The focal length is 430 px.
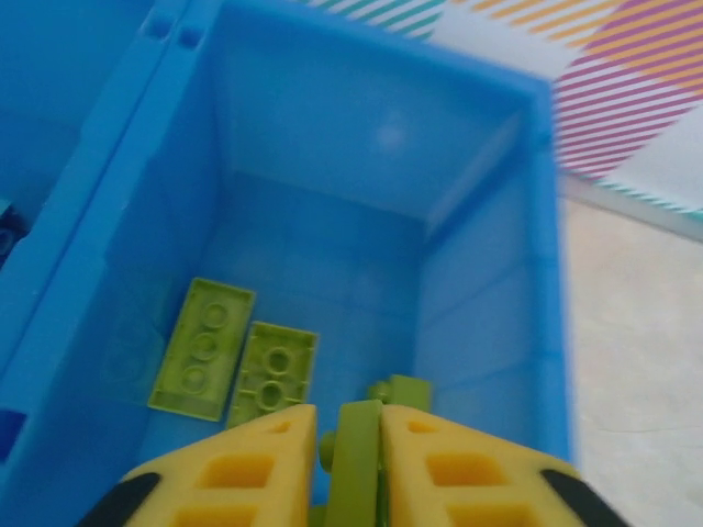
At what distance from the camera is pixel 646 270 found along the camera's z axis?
0.31m

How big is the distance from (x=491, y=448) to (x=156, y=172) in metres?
0.13

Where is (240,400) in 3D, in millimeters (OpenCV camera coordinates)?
(-47, 60, 191)

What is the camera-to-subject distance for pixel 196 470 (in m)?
0.06

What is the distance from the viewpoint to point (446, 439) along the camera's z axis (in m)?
0.07

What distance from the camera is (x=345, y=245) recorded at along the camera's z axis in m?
0.26

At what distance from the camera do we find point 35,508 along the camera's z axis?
11.0cm

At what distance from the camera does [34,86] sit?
0.728ft

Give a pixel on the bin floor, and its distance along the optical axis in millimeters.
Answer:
(330,254), 253 millimeters

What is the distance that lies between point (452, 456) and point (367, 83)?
16.3 cm

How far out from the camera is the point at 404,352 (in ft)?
0.78

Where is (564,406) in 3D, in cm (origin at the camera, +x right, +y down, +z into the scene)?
(6.6, 4.3, 12.8)

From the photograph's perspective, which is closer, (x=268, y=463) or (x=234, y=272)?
(x=268, y=463)

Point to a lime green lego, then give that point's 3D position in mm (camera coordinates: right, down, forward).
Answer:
[363, 461], at (3, 37, 80)

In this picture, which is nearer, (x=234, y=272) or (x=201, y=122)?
(x=201, y=122)

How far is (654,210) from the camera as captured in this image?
1.123 feet

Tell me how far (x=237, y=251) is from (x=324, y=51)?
0.379 ft

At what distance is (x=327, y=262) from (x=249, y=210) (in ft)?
0.18

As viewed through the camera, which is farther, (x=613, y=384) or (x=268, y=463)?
(x=613, y=384)
